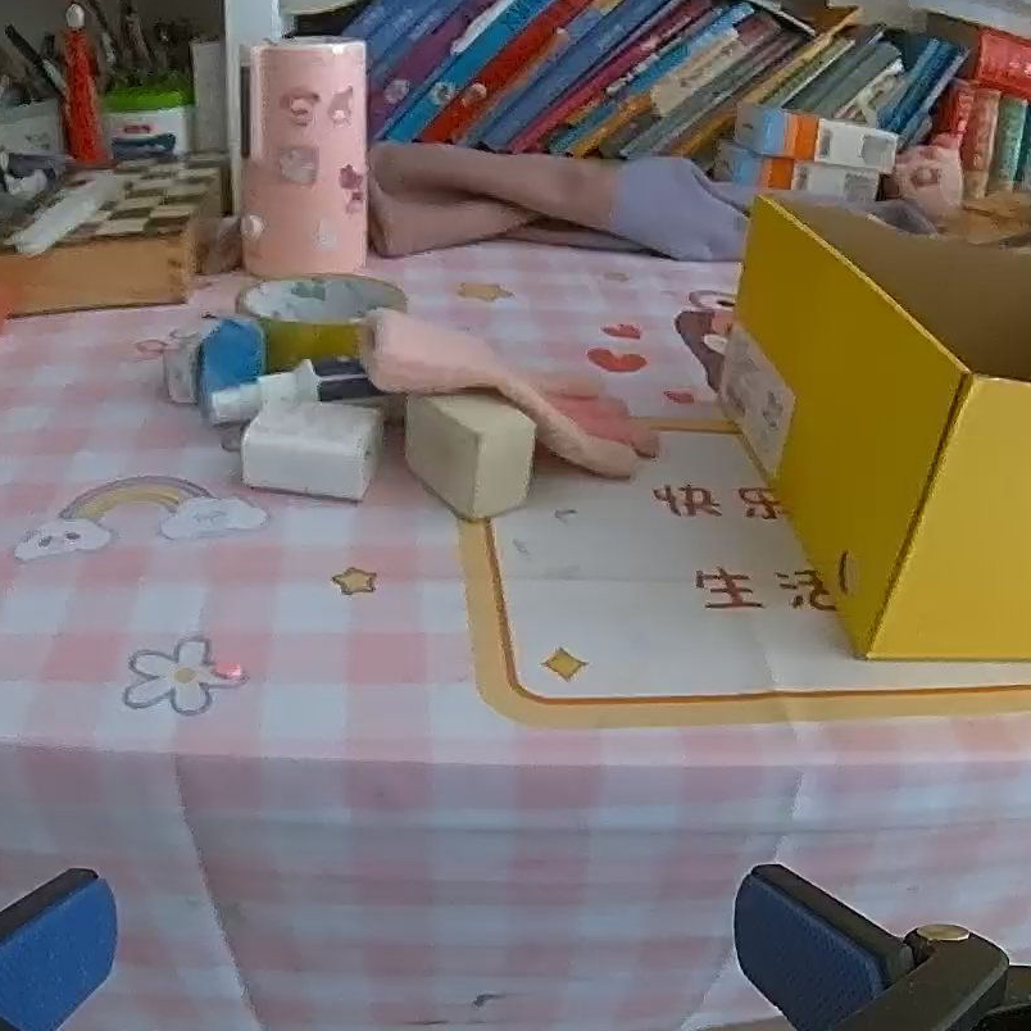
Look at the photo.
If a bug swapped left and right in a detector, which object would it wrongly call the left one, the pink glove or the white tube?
the pink glove
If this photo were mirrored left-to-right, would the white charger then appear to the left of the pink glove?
no
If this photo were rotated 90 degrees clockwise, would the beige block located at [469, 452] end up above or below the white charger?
below
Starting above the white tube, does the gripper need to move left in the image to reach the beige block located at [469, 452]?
no
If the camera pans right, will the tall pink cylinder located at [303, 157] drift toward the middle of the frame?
no
